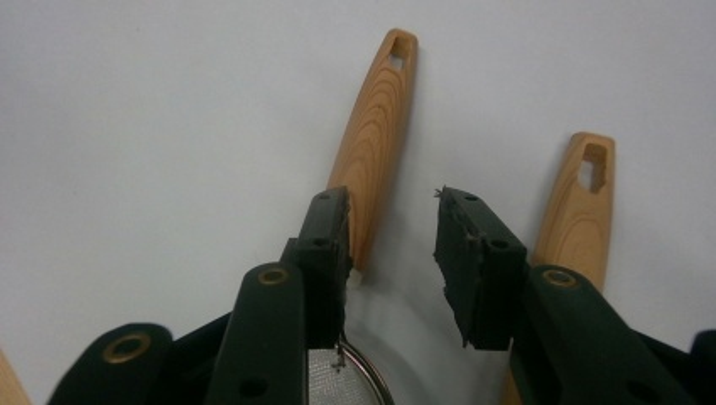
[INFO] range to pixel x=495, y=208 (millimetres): 149
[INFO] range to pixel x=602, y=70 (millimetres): 166
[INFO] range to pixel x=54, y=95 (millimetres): 199
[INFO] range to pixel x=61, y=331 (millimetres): 153
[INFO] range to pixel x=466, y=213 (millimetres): 88
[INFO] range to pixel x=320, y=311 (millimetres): 77
